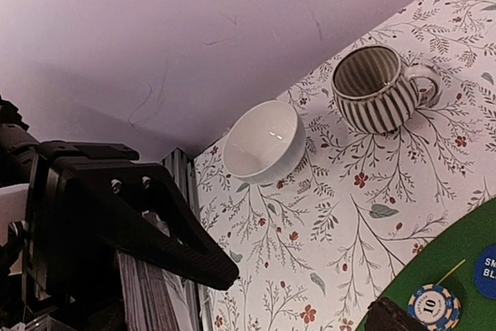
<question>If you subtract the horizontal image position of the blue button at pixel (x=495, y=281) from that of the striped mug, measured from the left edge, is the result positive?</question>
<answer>No.</answer>
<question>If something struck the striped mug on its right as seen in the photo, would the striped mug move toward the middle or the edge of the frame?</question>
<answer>The middle.</answer>
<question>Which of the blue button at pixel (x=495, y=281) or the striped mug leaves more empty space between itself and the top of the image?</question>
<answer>The blue button.</answer>
